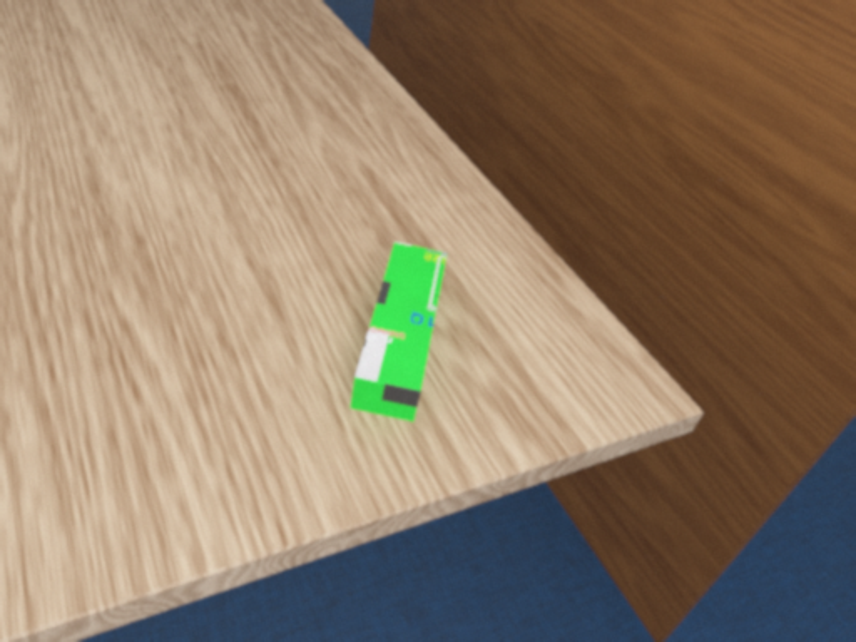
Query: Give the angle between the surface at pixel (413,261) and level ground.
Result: approx. 0 deg
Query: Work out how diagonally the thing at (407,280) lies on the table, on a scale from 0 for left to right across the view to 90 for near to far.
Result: approx. 83 deg
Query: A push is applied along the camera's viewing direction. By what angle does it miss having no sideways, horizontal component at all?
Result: approx. 49 deg
